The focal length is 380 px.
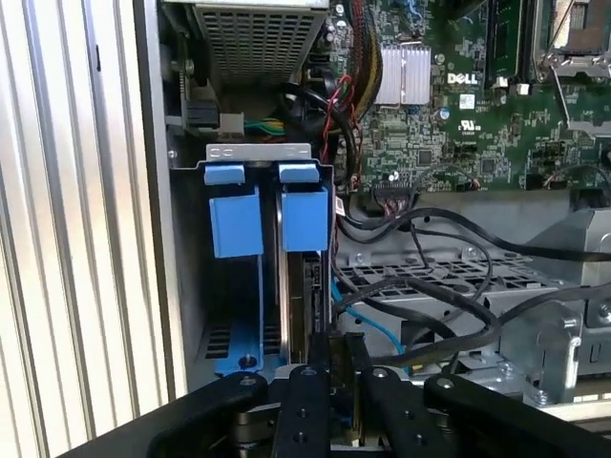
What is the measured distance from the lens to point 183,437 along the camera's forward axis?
86 millimetres

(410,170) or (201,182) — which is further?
(410,170)

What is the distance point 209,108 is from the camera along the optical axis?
16.9cm

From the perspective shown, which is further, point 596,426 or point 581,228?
point 581,228

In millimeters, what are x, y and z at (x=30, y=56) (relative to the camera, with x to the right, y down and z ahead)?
(-199, -129, 271)

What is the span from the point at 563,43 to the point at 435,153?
0.467ft

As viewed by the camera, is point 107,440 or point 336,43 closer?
point 107,440

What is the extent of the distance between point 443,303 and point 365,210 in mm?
103

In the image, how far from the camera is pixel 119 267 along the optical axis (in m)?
0.303

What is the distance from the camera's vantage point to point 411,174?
313 millimetres

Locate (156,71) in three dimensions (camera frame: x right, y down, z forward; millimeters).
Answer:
(-54, -59, 136)

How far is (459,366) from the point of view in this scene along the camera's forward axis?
0.247 metres

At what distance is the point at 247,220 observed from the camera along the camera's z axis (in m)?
0.162

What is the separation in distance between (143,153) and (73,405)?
0.216 m

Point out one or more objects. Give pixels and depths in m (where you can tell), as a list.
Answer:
- disk (309, 295): 0.178 m
- black cables (450, 298)

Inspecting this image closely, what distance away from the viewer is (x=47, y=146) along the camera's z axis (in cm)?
28.1

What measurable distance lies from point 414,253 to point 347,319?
128mm

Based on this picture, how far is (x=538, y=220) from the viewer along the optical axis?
35.3 cm
